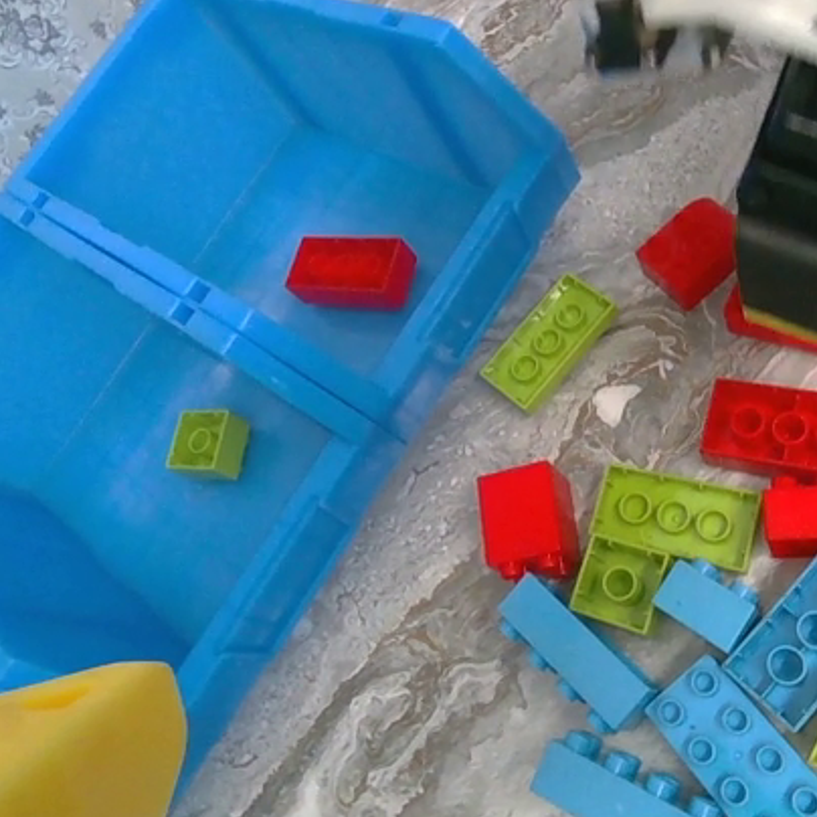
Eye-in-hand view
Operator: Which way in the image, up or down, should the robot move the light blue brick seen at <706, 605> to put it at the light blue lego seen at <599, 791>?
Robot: down
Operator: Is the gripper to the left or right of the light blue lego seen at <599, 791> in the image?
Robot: left
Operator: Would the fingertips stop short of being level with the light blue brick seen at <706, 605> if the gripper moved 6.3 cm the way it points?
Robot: yep
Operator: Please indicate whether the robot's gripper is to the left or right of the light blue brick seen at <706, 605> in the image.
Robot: left
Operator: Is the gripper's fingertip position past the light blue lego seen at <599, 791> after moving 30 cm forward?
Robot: yep
